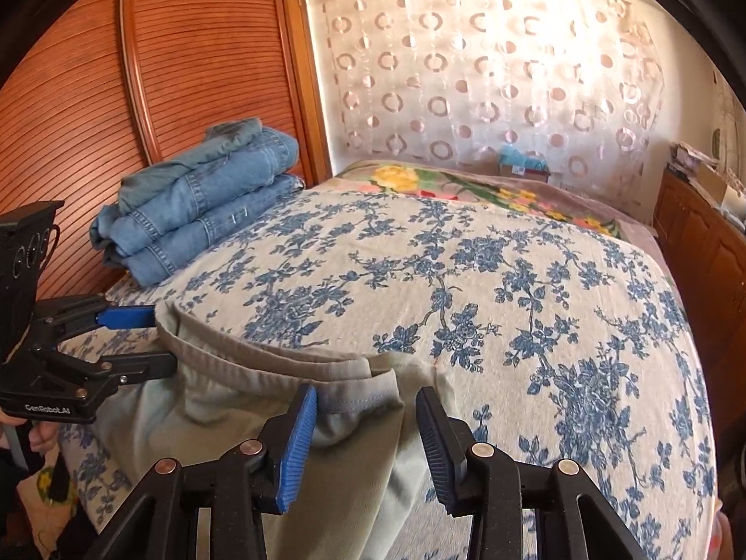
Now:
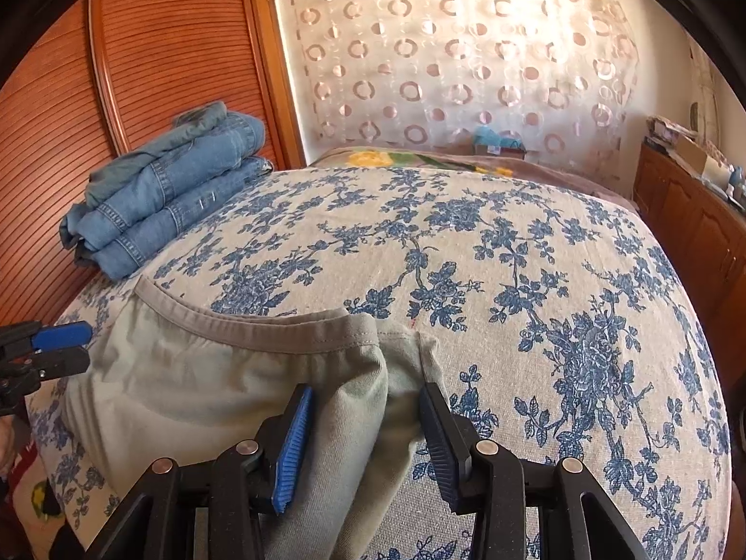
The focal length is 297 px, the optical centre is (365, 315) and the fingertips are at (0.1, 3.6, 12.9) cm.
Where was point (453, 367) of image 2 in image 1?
[468, 405]
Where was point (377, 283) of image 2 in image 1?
[404, 320]
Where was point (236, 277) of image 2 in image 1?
[269, 301]
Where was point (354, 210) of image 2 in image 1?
[384, 242]
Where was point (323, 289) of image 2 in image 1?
[354, 322]
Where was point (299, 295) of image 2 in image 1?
[331, 325]
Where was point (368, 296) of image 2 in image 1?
[396, 332]
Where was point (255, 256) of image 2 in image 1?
[288, 281]
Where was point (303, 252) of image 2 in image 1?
[335, 282]
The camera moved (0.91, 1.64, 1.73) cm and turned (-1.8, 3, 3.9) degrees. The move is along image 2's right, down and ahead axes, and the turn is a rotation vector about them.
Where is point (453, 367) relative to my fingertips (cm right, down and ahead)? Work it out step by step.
In image 1: (468, 405)
Lens distortion: too large to triangulate
Estimated depth ≈ 14.0 cm
Right of the camera ≈ 4.4 cm
Down from the camera ≈ 2.6 cm
Offset = (right, down, depth) - fingertips = (4.4, 2.6, 14.0) - (0.1, 3.6, 12.9) = (4.3, -1.0, 1.1) cm
Would the fingertips close on that exact spot? maybe
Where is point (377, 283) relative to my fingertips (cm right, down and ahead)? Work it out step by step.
In image 1: (404, 320)
Lens distortion: small
Corrected for the turn = (404, 320) rotated by (1.8, -3, -3.9) degrees = (388, 309)
Parallax in y = 309 - 283 = 26 px
Pixels from centre = 309 - 315 = -6 px
Depth = (focal length * move down - pixels from centre * move ahead) / parallax = (297 * 1.64 - (-6) * 1.73) / 26 = (487.08 - (-10.38)) / 26 = 497.46 / 26 = 19.1 cm
Right of the camera = (x - centre x) * depth / focal length = (377 - 365) * 19.1 / 297 = 0.8 cm
Down from the camera = (y - centre y) * depth / focal length = (283 - 315) * 19.1 / 297 = -2.1 cm
Offset = (right, down, depth) - fingertips = (0.8, -2.1, 19.1) - (0.1, 3.6, 12.9) = (0.7, -5.7, 6.2) cm
Would the fingertips close on that exact spot? no
